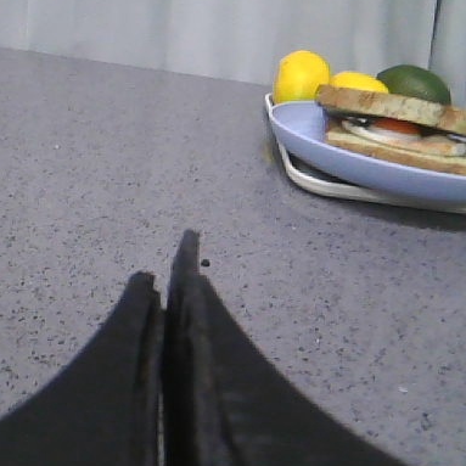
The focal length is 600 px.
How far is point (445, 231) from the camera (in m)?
0.45
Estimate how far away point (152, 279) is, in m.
0.12
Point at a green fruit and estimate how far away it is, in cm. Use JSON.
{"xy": [405, 79], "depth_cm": 64.7}
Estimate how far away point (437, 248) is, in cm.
41.9
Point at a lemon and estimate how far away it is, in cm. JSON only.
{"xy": [302, 71], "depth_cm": 63.8}
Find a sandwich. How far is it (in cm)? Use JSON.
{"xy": [413, 132], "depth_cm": 50.4}
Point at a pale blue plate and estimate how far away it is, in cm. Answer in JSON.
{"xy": [308, 116], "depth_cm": 59.3}
